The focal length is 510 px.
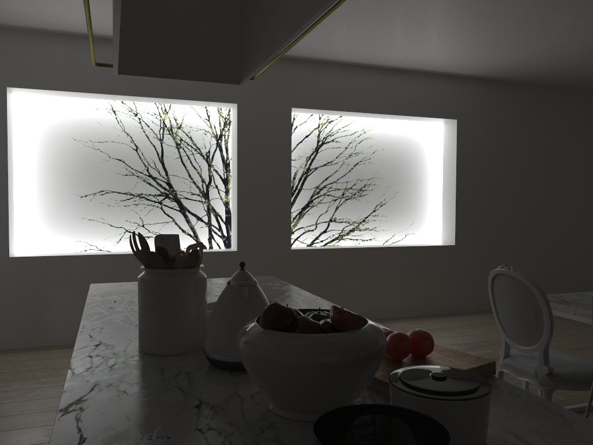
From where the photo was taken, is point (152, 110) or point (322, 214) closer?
point (152, 110)

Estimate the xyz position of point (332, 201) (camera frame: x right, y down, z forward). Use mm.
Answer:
(358, -207, 5159)

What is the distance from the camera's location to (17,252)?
4.22 metres

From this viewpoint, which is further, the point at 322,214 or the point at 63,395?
the point at 322,214

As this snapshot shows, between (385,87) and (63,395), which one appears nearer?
(63,395)

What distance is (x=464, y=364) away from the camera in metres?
1.10

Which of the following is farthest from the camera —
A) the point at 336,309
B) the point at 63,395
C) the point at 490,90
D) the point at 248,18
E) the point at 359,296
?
the point at 490,90

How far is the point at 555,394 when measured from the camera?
296cm

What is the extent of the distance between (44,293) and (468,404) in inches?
152

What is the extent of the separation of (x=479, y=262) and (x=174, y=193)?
3.14 m

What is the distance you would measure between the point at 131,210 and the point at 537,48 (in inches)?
145

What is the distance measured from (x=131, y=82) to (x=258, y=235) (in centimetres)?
162

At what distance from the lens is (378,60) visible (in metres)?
4.57

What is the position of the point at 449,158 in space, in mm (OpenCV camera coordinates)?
(1569, -655, 5259)

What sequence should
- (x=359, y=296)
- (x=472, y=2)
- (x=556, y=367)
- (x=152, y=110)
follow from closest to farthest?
(x=556, y=367), (x=472, y=2), (x=152, y=110), (x=359, y=296)

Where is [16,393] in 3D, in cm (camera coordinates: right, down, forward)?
(-160, 98, 294)

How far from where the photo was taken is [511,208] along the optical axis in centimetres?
541

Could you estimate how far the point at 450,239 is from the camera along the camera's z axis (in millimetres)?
5259

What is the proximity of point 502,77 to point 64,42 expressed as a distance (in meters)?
4.04

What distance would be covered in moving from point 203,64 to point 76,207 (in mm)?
3161

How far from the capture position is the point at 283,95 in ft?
14.8

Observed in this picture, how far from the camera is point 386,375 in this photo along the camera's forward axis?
102 centimetres

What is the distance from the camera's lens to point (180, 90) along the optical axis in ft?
13.8
